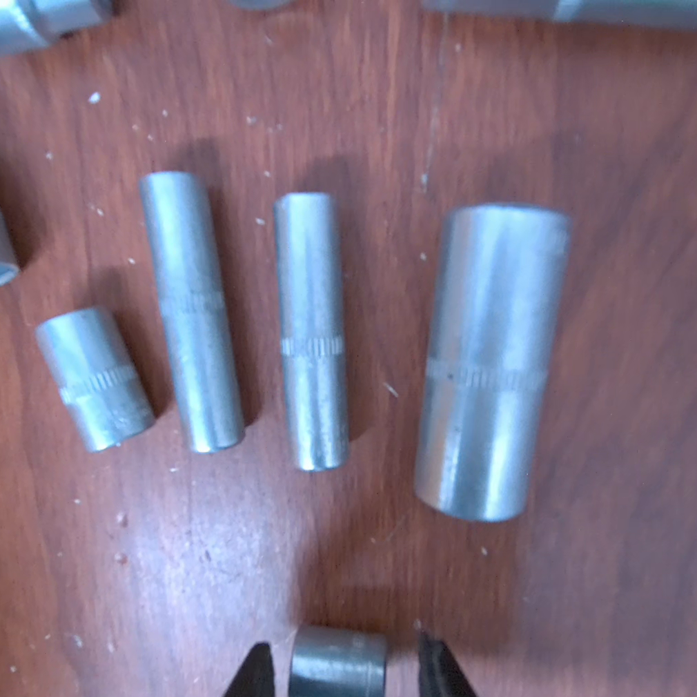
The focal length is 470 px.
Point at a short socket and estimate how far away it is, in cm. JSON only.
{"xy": [338, 675], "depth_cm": 9.5}
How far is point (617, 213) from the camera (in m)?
0.08
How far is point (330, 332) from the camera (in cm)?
8.1
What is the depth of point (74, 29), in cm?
8.4
